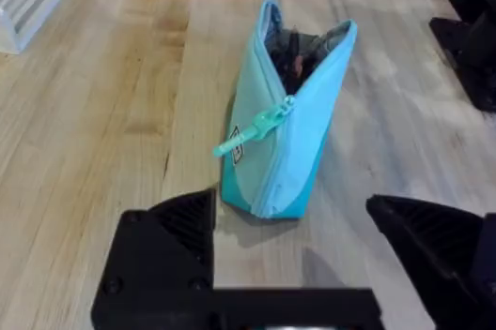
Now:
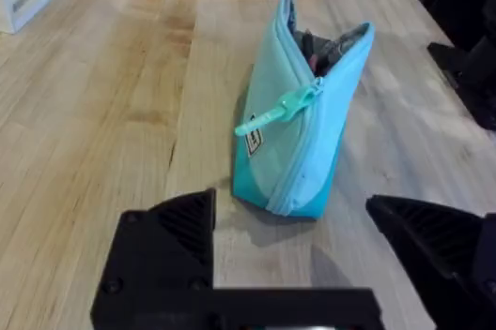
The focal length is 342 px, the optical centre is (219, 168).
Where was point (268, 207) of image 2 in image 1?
[251, 211]
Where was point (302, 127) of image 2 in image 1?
[275, 143]
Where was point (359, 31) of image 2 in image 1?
[343, 28]
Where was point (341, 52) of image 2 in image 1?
[328, 49]
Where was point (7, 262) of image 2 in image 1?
[28, 273]
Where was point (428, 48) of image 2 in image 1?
[430, 24]
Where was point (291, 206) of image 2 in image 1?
[271, 211]
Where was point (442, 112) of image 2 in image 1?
[437, 96]
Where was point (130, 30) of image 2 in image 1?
[125, 38]
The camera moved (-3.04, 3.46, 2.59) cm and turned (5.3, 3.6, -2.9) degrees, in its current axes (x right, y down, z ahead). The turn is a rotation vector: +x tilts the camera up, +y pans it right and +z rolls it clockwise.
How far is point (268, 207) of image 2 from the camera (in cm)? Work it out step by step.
Match in image 1: (251, 211)
Lens distortion: small
Corrected for the turn = (251, 211) rotated by (-5.3, -3.6, 2.9) degrees = (227, 244)
Disparity in x = 227 − 268 = -41 px
Pixels from centre = 227 − 219 = 8 px
Depth = (focal length × move right − pixels from centre × move ahead) / disparity = (342 × (-3.04) − 8 × 2.59) / (-41) = (-1039.68 − 20.72) / (-41) = -1060.4 / (-41) = 25.9 cm
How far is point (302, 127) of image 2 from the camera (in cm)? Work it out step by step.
Match in image 1: (275, 143)
Lens distortion: small
Corrected for the turn = (275, 143) rotated by (-5.3, -3.6, 2.9) degrees = (253, 177)
Disparity in y = 177 − 127 = 50 px
Pixels from centre = 177 − 168 = 9 px
Depth = (focal length × move down − pixels from centre × move ahead) / disparity = (342 × 3.46 − 9 × 2.59) / 50 = (1183.32 − 23.31) / 50 = 1160.01 / 50 = 23.2 cm
